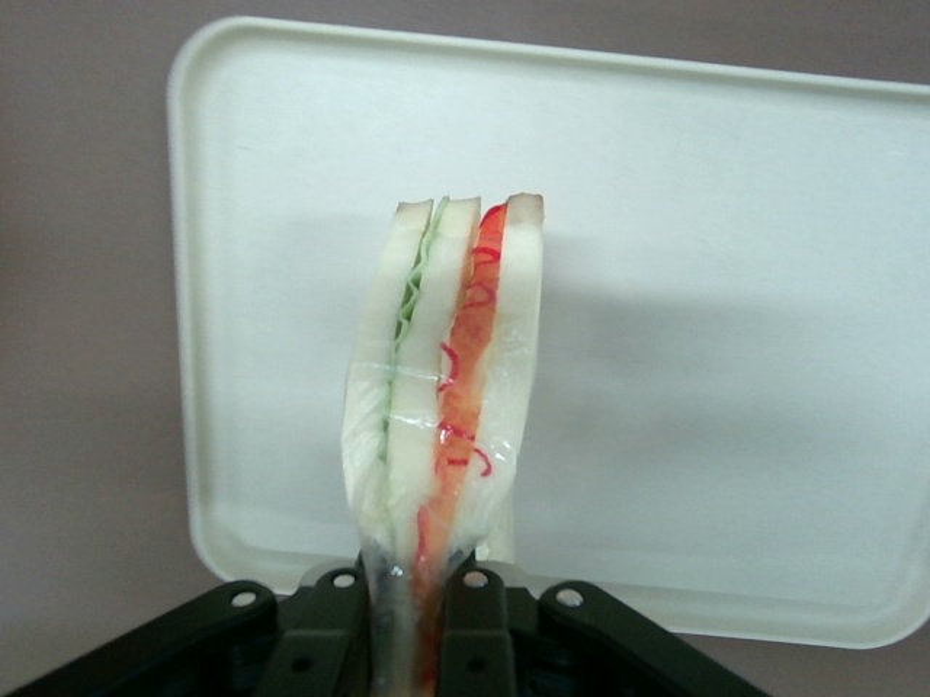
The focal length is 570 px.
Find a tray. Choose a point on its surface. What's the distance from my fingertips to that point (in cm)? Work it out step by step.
Where the fingertips would meet: pixel (427, 536), depth ≈ 16.3 cm
Tray: pixel (724, 463), depth ≈ 27.3 cm
Ahead = object depth - fingertip depth = 27.3 - 16.3 = 11.0 cm
Right of the fingertips ≈ 13.6 cm
Down from the fingertips ≈ 0.0 cm
Total distance = √(ahead² + right² + down²) = √(11.0² + 13.6² + 0.0²) = 17.5 cm
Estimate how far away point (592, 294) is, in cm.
25.3
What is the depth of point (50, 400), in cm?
27.7
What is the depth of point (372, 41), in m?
0.226
